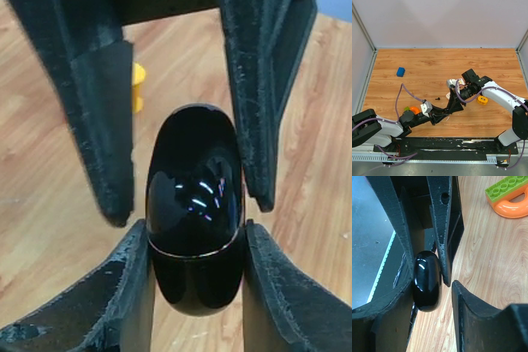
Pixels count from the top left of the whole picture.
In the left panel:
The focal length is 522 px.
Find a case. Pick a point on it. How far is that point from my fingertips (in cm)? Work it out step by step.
Where the fingertips would meet: at (201, 233), depth ≈ 14.9 cm
Case: at (196, 191), depth ≈ 11.7 cm
Ahead = object depth - fingertip depth = 11.7 - 14.9 = -3.2 cm
Right of the fingertips ≈ -0.1 cm
Down from the fingertips ≈ -1.3 cm
Distance = sqrt(ahead^2 + right^2 + down^2) = sqrt((-3.2)^2 + (-0.1)^2 + (-1.3)^2) = 3.5 cm
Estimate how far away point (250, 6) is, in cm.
12.2
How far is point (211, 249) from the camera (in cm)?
11.3
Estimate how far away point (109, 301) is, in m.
0.091
